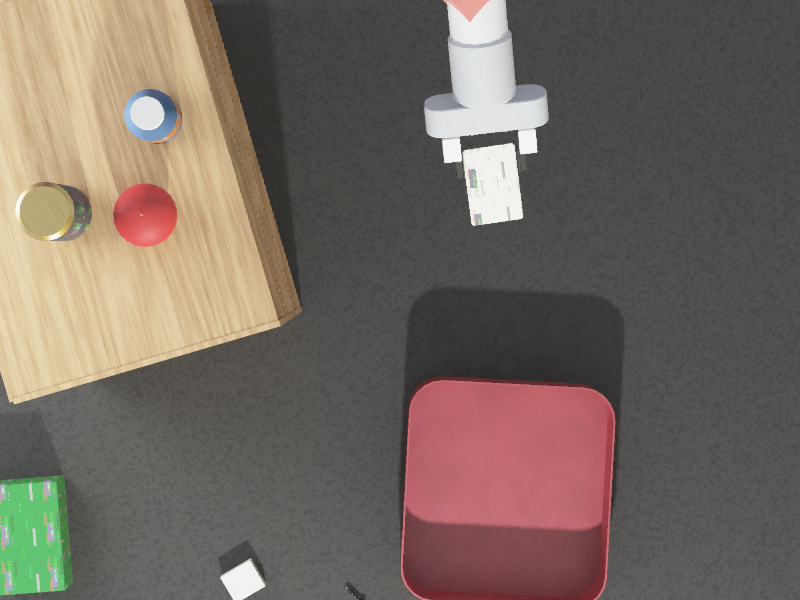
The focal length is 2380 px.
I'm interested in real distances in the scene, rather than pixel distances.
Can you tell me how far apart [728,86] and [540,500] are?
21.10 inches

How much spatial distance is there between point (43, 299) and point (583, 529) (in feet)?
2.685

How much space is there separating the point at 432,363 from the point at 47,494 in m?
0.474

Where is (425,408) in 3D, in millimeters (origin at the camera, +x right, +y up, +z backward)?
(30, -128, -2810)

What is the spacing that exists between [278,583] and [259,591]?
0.024 meters

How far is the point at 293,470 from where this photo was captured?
110.81 inches

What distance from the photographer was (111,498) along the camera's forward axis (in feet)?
9.236

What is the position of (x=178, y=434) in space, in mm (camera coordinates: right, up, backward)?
(-262, -159, -2814)

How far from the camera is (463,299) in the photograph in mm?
2810

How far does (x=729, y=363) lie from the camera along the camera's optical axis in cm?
281.2

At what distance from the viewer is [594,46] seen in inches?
110.39

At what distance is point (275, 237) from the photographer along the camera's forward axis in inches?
110.34

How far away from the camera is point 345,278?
2.810m

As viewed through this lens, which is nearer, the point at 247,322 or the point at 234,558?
the point at 247,322

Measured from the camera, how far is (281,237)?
280.8cm
